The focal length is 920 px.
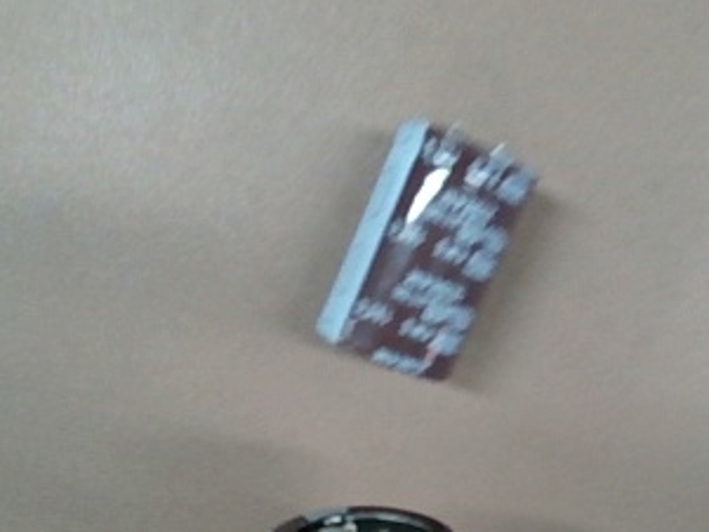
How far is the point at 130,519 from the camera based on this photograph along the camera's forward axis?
8.42 inches

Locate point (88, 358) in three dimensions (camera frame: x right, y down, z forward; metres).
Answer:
(-0.061, 0.022, 0.216)

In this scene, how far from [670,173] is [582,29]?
3.6 centimetres

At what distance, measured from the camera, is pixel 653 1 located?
19.5 cm

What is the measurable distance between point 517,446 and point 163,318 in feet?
0.280

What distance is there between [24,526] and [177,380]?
5.2cm

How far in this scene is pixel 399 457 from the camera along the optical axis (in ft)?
0.669

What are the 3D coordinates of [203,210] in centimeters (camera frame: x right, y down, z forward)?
(-3.4, -1.2, 21.1)

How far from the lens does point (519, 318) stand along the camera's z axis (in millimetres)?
200

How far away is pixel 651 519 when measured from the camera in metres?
0.195

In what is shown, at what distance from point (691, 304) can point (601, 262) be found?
0.021 metres

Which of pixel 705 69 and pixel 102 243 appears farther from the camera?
pixel 102 243

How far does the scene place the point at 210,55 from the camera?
21.1cm

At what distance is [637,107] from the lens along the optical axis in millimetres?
196

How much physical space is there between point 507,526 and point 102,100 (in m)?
0.133

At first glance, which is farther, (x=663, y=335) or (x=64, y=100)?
(x=64, y=100)

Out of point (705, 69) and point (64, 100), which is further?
point (64, 100)

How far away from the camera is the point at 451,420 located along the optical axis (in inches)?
7.96

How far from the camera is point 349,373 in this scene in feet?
0.676

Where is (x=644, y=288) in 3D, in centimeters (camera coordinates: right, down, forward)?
(6.3, 0.5, 19.5)

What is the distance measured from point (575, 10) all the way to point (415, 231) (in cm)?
6.5
